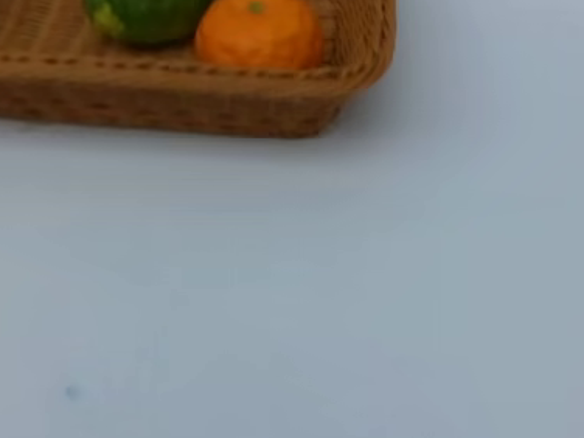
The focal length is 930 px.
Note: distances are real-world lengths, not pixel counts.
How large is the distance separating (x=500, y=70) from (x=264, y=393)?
0.293m

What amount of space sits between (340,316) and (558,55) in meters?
0.270

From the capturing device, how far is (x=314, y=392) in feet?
1.435

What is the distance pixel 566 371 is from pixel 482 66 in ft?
0.795

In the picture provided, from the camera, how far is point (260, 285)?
48.3cm

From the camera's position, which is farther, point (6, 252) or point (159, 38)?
point (159, 38)

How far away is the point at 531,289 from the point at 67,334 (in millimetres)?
235

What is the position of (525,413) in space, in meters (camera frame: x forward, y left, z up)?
(0.432, -0.106, -0.089)

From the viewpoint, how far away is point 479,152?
558 millimetres

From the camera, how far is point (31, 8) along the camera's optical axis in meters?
0.638

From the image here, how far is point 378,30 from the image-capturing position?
528 mm

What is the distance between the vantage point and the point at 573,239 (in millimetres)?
509

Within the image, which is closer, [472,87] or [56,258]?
[56,258]

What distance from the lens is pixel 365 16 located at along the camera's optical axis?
1.853ft

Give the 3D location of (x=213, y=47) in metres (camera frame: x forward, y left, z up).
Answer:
(0.531, 0.045, 0.098)

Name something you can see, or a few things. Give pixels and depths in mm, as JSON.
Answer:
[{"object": "tan basket", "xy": [131, 101], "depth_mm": 531}]

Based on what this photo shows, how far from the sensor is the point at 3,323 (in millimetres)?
462

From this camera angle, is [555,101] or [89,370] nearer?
[89,370]
